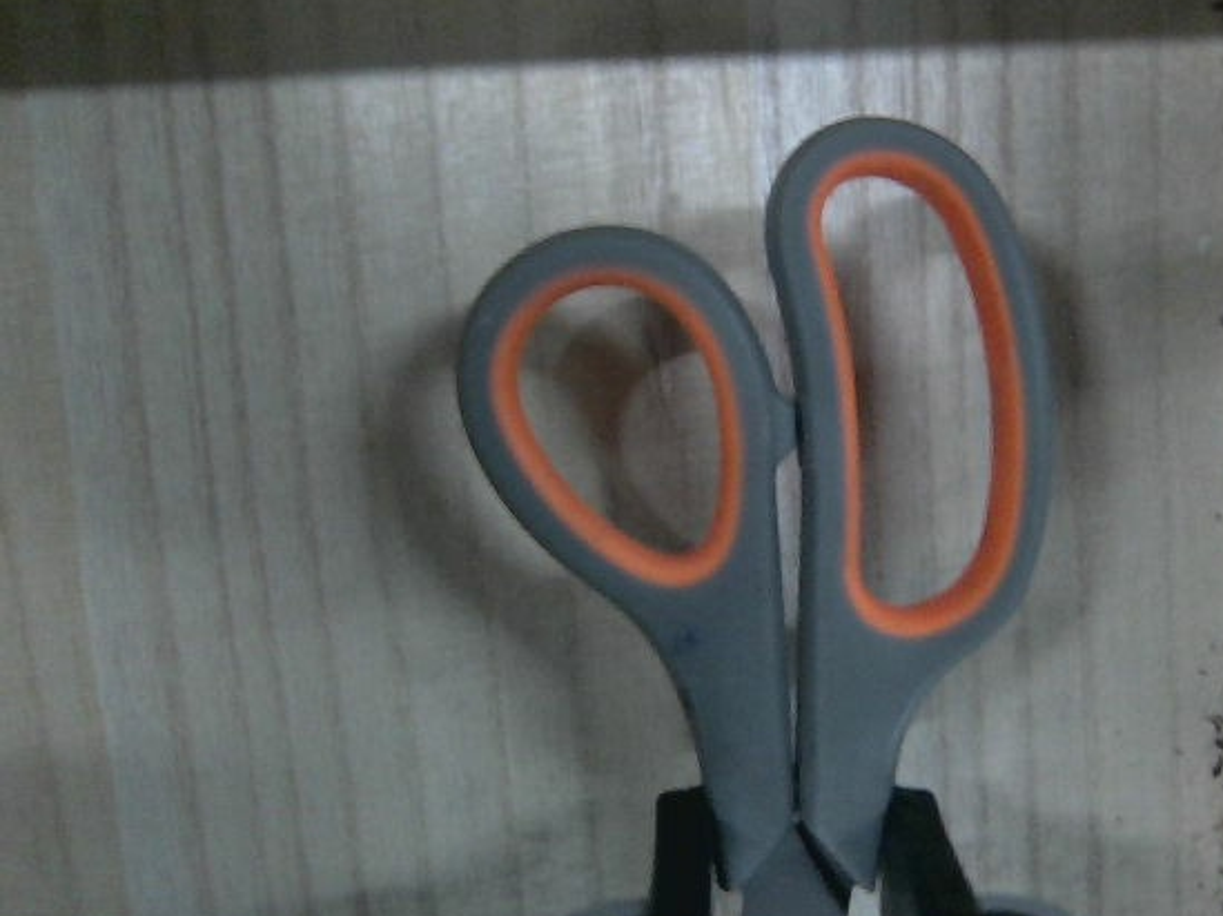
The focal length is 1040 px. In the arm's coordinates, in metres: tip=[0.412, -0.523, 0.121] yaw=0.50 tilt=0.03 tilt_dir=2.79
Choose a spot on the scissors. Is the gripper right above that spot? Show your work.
Scissors: pixel (747, 685)
Where the gripper would land: (793, 854)
Error right in the picture ≈ -0.006 m
Error up in the picture ≈ 0.032 m
Picture right, in the arm's axes = (cos(yaw), sin(yaw)) = (cos(0.50), sin(0.50)) = (0.878, 0.479)
Picture up, in the arm's axes = (-sin(yaw), cos(yaw)) = (-0.479, 0.878)
Move = error right × picture right + error up × picture up = -0.006 × (0.878, 0.479) + 0.032 × (-0.479, 0.878) = (-0.021, 0.025) m
New position = tip + move = (0.412, -0.523) + (-0.021, 0.025) = (0.391, -0.498) m
Distance to move = √((-0.021)² + 0.025²) = 0.033 m
Lined up (within 0.02 m)? 0.033 ≥ 0.02, so no
